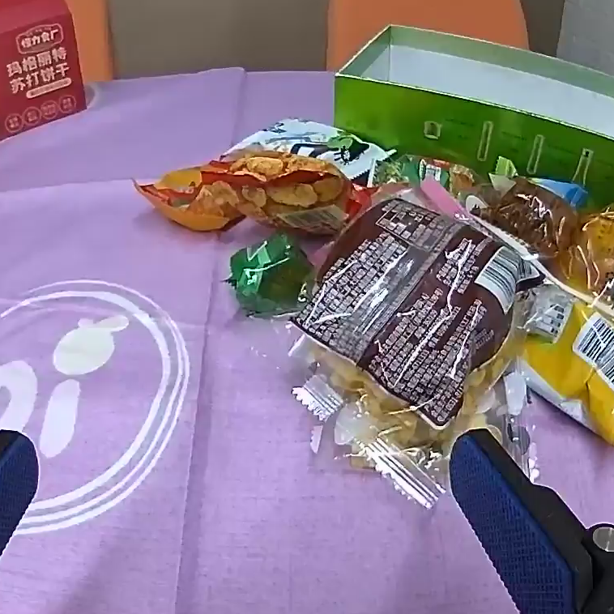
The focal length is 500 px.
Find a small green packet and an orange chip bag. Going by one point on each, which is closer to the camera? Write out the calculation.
Small green packet: pixel (271, 272), depth ≈ 22.4 cm
Orange chip bag: pixel (267, 195), depth ≈ 24.9 cm
Comparison: 22.4 < 24.9
Answer: small green packet
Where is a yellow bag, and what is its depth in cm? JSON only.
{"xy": [607, 369], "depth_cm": 16.6}
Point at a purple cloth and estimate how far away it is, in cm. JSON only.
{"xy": [162, 612], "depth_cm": 14.2}
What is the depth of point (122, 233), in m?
0.30
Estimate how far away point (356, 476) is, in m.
0.18
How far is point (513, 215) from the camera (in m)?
0.21
